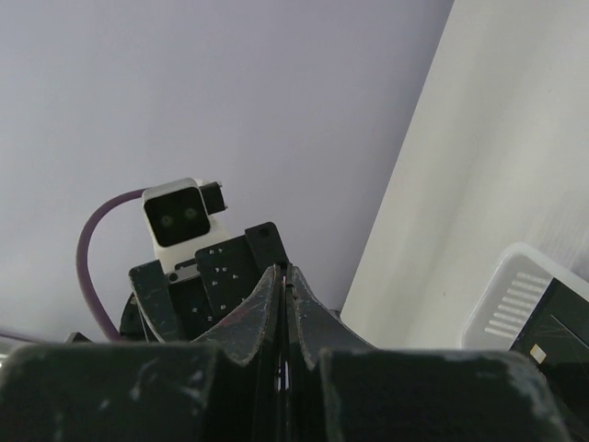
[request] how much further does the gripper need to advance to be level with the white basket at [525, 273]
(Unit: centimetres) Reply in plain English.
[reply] About 5.9 cm along the axis.
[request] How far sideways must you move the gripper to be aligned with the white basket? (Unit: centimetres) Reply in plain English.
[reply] Approximately 17.3 cm to the right.
